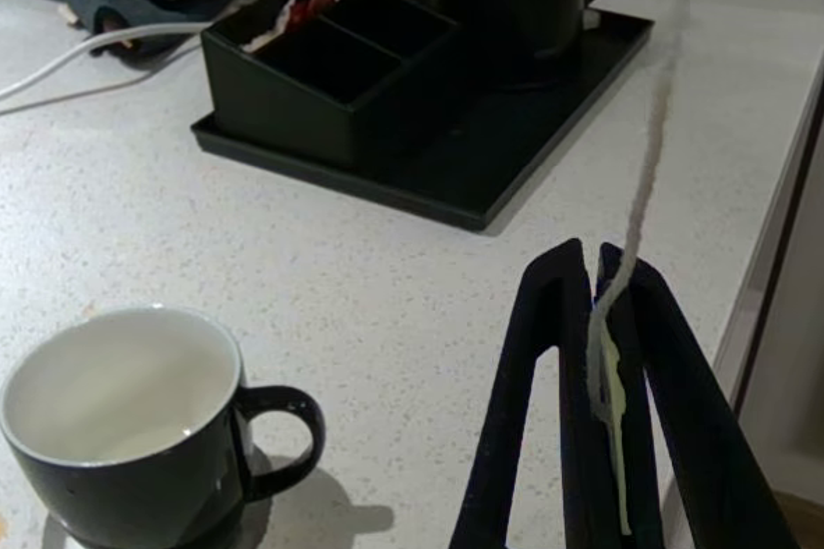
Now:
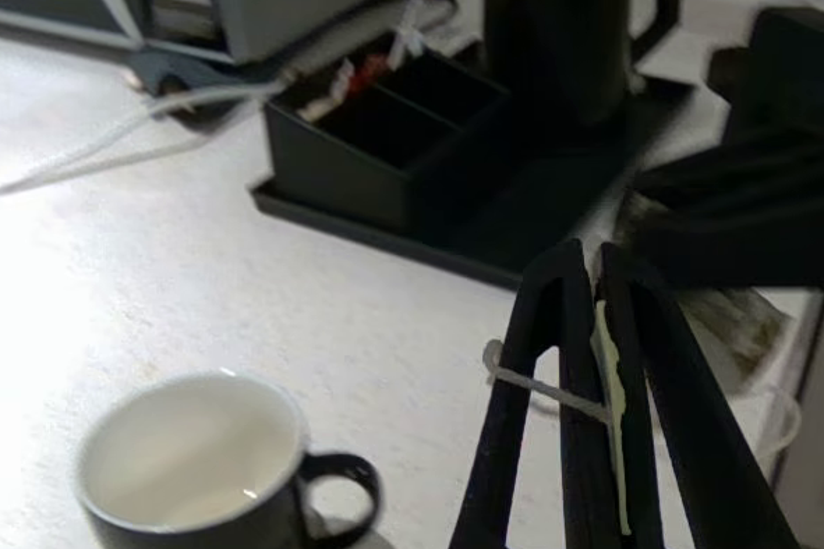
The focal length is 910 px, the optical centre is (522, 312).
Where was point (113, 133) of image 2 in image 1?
[47, 69]
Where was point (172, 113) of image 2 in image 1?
[109, 48]
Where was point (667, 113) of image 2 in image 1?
[624, 50]
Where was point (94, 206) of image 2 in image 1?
[28, 145]
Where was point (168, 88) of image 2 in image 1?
[104, 23]
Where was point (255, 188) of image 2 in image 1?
[196, 125]
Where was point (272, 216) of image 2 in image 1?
[214, 154]
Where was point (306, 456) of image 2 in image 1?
[241, 387]
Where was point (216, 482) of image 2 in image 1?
[152, 419]
